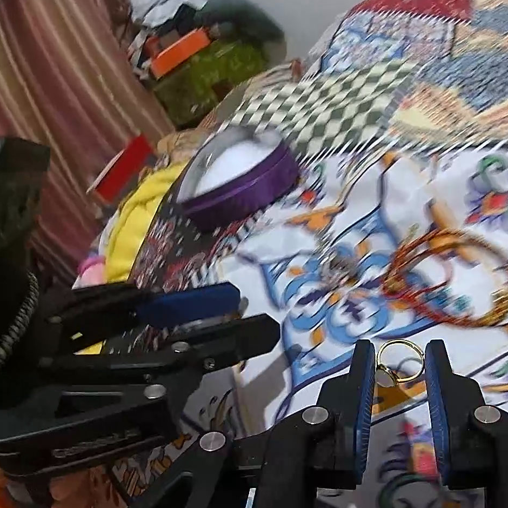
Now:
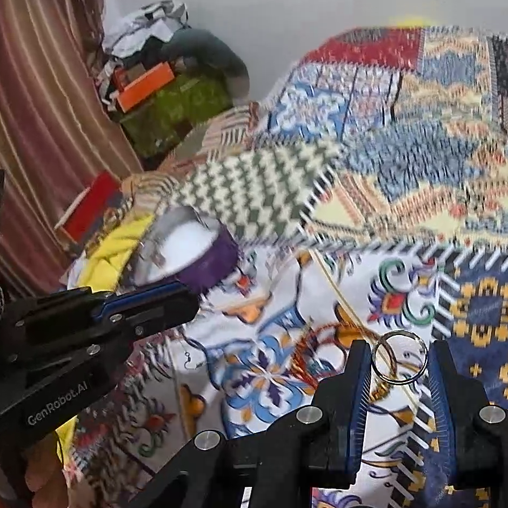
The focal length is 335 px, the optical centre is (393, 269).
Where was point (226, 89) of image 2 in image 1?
[263, 54]
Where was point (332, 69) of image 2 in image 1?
[384, 17]
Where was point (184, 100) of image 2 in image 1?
[220, 66]
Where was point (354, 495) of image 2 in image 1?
hidden
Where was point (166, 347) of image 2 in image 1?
[211, 266]
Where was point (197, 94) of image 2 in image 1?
[233, 59]
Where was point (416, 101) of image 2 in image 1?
[475, 47]
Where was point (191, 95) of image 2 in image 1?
[227, 61]
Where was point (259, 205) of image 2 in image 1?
[326, 120]
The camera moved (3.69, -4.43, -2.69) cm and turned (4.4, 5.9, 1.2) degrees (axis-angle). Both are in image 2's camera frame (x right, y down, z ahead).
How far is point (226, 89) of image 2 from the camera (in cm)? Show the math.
Same point in image 1: (263, 54)
Lens distortion: too large to triangulate
Depth ≈ 141.1 cm
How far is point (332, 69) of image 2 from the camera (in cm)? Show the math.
Same point in image 1: (384, 17)
Lens distortion: too large to triangulate
Depth ≈ 53.4 cm
